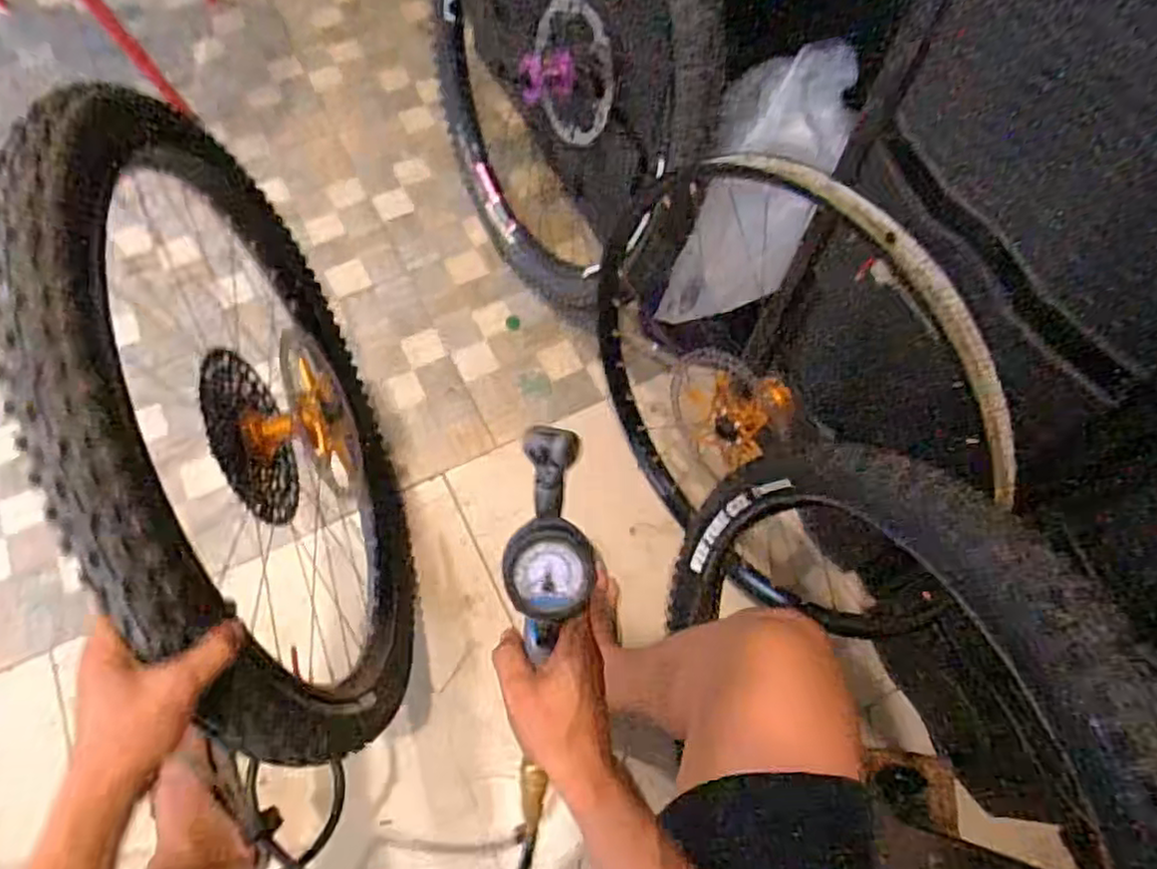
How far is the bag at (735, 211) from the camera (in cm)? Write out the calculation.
Edge pixels: (812, 42), (726, 313)
Physical size ≈ 35.7 cm
Apparent size = sqrt((812 - 726)^2 + (313 - 42)^2) = 284 px
Focal length ≈ 690 px
Depth = focal length * physical size / apparent size = 690 * 35.7 / 284 = 86.7 cm
